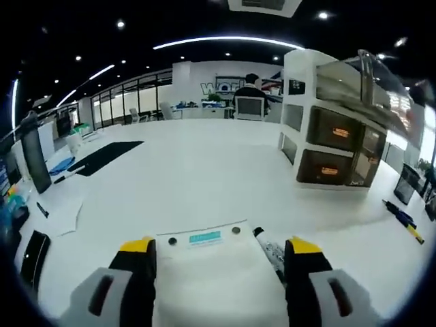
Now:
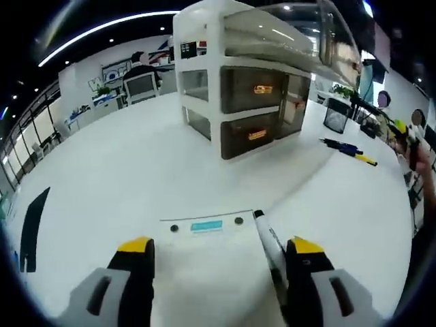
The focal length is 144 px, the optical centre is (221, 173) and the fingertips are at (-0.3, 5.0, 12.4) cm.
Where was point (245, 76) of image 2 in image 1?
[328, 118]
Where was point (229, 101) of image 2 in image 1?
[313, 135]
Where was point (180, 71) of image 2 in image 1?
[285, 104]
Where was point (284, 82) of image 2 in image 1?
[361, 132]
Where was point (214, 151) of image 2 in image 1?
[293, 173]
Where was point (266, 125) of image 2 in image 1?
[339, 166]
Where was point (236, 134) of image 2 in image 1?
[312, 163]
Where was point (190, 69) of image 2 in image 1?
[292, 104]
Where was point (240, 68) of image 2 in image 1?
[326, 110]
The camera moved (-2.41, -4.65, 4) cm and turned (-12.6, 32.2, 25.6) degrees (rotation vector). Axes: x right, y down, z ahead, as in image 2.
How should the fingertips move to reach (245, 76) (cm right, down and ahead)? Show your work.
Match in image 1: (328, 118)
Lens distortion: too large to triangulate
Depth ≈ 13.9 cm
Right of the camera ≈ 2.9 cm
Down from the camera ≈ -11.3 cm
From the fingertips = (right, down, depth) − fingertips = (2.9, -11.3, 13.9) − (-0.3, 5.0, 12.4) = (3.2, -16.3, 1.5) cm
Would the fingertips close on that exact spot? no
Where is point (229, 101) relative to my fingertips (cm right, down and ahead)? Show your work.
Match in image 1: (313, 135)
Lens distortion: too large to triangulate
Depth ≈ 15.1 cm
Right of the camera ≈ 1.0 cm
Down from the camera ≈ -8.2 cm
From the fingertips = (right, down, depth) − fingertips = (1.0, -8.2, 15.1) − (-0.3, 5.0, 12.4) = (1.3, -13.2, 2.7) cm
Would the fingertips close on that exact spot? no
